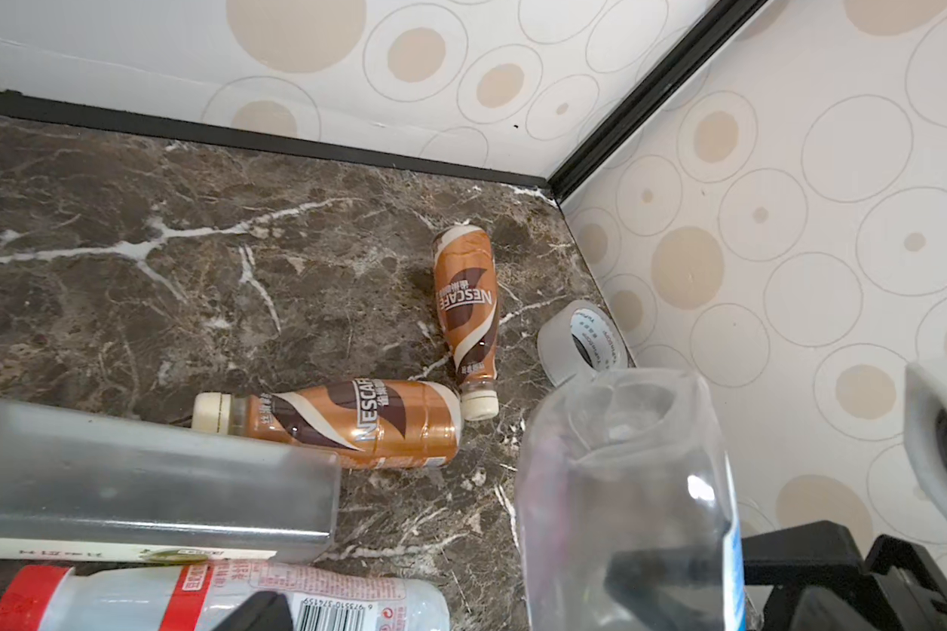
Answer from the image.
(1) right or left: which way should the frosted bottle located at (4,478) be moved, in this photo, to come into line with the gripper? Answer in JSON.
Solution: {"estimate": "right"}
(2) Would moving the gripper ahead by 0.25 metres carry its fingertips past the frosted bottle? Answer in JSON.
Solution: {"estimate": true}
